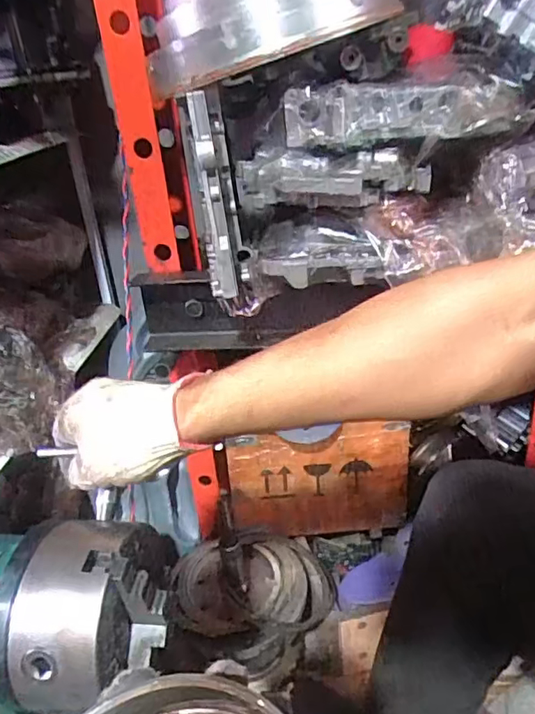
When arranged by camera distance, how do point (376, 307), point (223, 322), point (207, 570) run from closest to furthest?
point (376, 307) < point (223, 322) < point (207, 570)

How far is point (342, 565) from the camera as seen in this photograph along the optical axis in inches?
37.05

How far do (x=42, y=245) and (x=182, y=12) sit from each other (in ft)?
2.09

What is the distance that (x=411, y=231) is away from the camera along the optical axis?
1.815ft

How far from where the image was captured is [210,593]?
0.81m

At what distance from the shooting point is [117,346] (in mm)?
1173

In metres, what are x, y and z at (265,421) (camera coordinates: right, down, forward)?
(-0.001, 0.045, 0.383)

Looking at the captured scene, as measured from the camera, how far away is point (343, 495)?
35.32 inches

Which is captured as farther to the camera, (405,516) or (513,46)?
(405,516)

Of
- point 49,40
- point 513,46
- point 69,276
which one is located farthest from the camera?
point 69,276

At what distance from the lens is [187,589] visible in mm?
810

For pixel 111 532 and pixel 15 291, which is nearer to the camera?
pixel 111 532

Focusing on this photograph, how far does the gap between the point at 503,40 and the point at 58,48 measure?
77.7cm

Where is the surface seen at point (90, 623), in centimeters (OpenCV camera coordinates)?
(-11.6, 17.5, 36.3)

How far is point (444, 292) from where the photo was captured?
0.35 m

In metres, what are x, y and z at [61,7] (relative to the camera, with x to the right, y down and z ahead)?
(-0.365, -0.620, 0.979)

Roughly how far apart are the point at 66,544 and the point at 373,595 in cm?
57.1

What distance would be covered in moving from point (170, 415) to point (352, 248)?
287mm

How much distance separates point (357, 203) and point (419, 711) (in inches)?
20.84

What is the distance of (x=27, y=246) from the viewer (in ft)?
3.46

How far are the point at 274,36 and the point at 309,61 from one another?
4.9 centimetres

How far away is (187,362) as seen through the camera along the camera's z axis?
808 mm

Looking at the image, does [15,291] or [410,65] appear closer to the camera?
[410,65]
